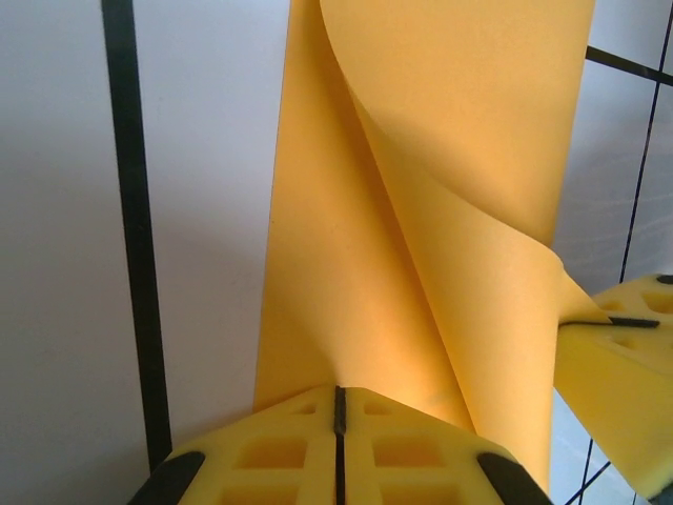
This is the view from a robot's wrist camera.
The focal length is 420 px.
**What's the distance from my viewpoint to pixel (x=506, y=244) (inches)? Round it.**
Approx. 3 inches

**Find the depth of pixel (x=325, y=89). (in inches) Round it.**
Approx. 3 inches

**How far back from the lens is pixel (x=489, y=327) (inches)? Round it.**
Approx. 4 inches

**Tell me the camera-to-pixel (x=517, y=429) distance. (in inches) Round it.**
Approx. 4 inches

